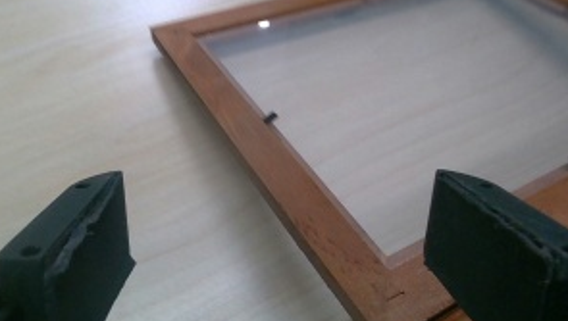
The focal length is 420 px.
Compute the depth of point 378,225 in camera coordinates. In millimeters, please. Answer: 200 mm.
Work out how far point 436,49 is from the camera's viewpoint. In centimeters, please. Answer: 28.6 cm.
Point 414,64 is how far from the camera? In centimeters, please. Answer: 27.3 cm.
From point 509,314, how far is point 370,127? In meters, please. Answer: 0.166 m.
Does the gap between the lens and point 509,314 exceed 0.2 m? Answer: No.
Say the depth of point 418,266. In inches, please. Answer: 5.5 in.
